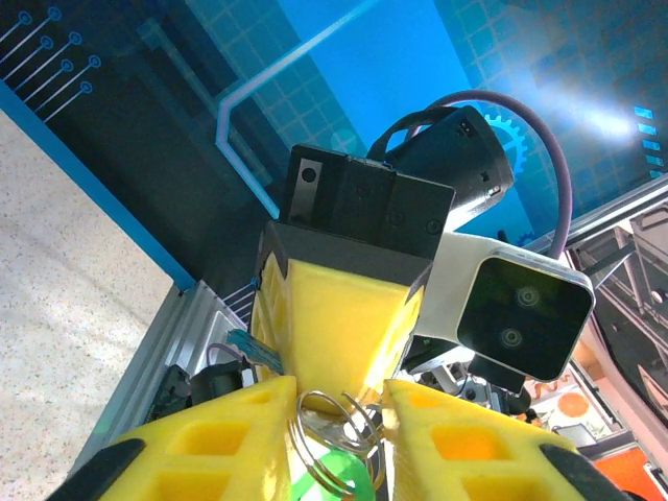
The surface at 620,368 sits 149 inches from the camera.
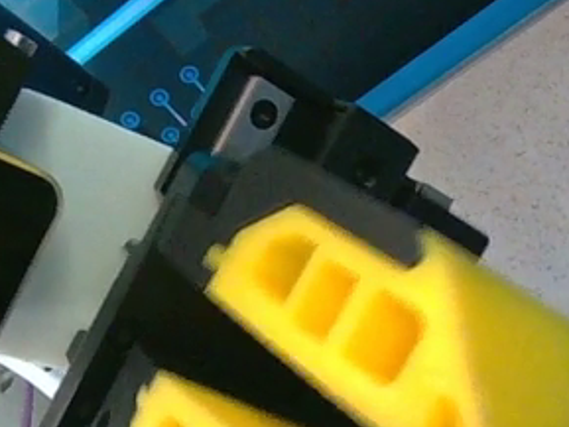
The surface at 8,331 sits 6 inches from the camera.
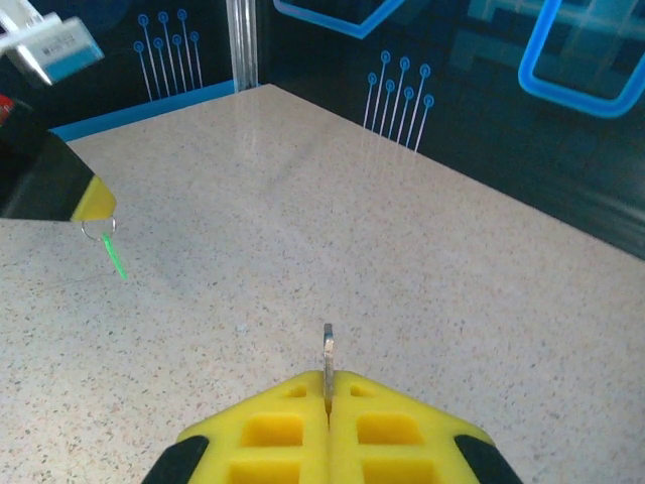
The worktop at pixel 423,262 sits 18 inches from the camera.
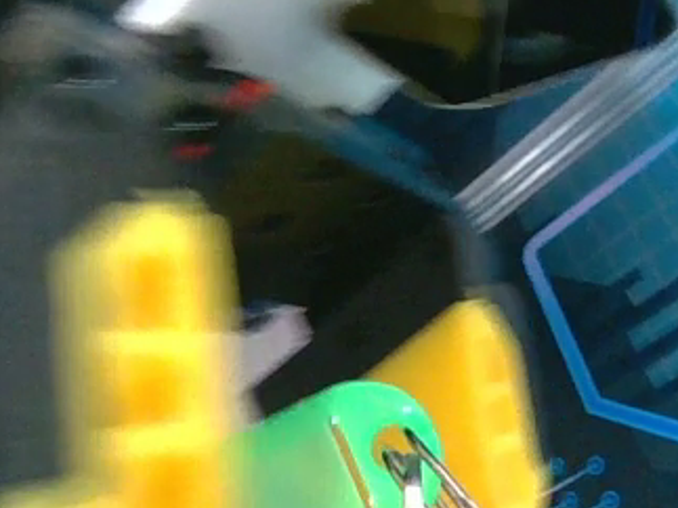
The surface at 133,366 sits 3 inches from the camera.
